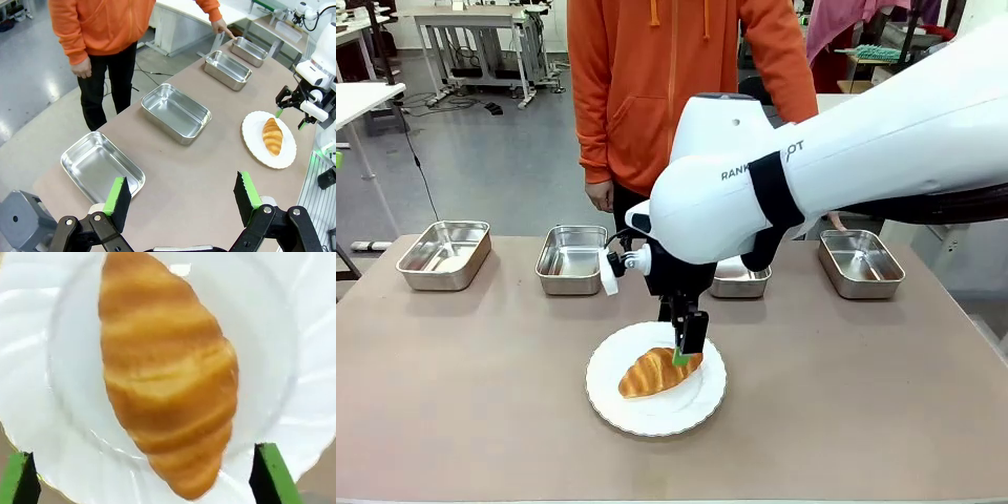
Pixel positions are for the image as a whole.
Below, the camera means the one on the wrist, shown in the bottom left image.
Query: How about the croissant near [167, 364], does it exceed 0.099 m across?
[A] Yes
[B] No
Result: B
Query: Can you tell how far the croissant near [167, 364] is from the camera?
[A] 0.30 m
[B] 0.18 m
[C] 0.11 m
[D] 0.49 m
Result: B
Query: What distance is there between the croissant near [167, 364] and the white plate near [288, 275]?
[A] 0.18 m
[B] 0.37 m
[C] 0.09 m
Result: C
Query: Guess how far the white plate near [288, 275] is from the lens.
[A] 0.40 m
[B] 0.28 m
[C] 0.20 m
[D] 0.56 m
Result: C
